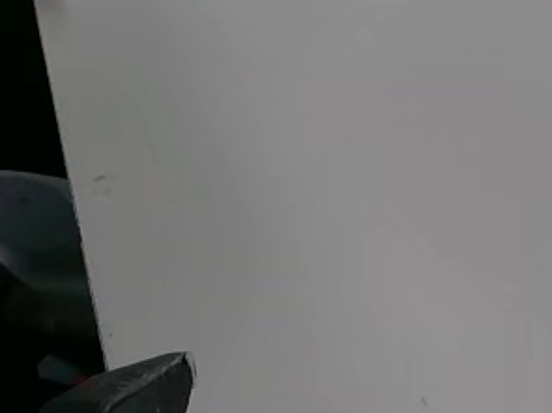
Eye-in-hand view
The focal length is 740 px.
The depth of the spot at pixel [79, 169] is 255 mm.
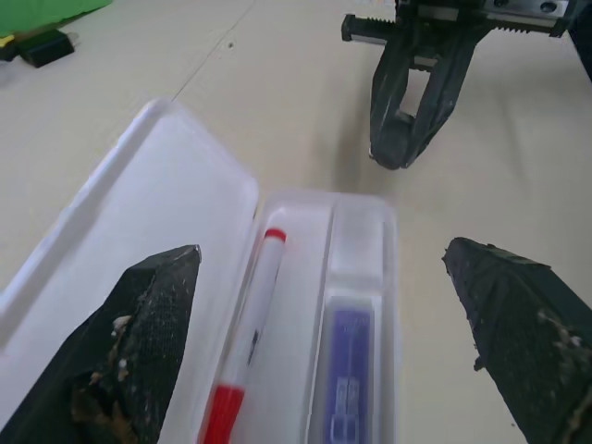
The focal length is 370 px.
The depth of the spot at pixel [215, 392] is 173 mm.
